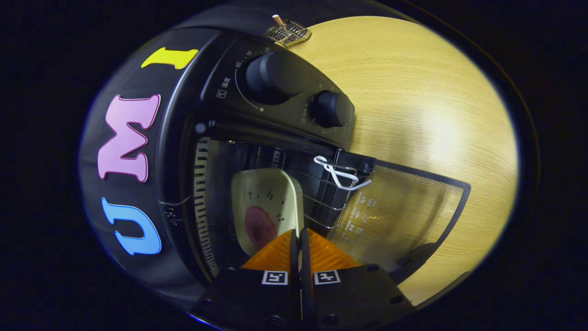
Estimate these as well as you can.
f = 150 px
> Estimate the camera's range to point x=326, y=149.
0.156 m
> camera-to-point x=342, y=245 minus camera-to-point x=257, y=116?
0.111 m
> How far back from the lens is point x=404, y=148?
0.144 m
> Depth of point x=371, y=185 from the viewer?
0.169 m
